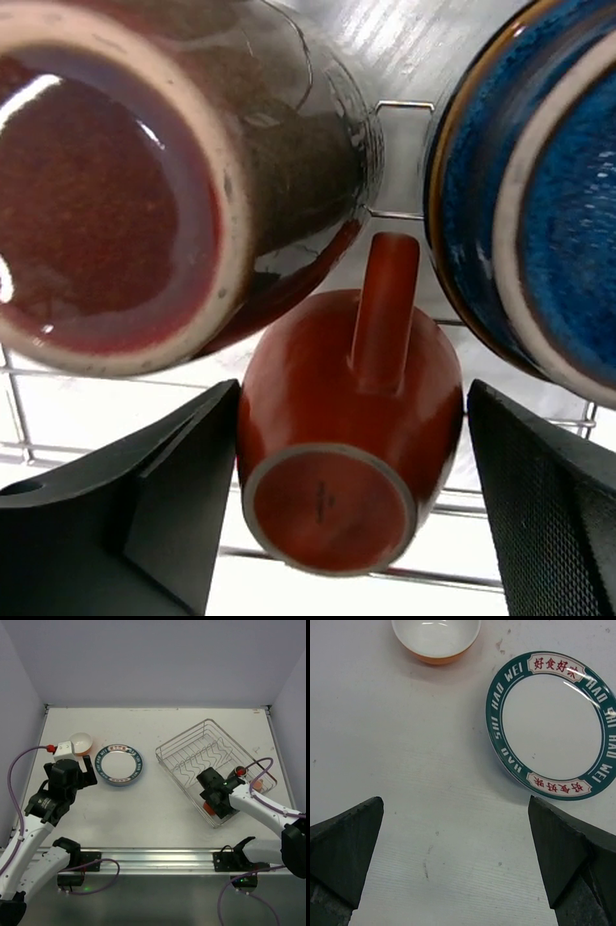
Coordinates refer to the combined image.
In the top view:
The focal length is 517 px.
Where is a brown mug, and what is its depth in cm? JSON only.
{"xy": [124, 184], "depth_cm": 5.5}
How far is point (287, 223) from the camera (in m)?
0.065
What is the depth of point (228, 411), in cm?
13.1
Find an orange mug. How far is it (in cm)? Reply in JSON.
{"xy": [347, 453], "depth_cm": 10.3}
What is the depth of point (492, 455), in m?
0.123
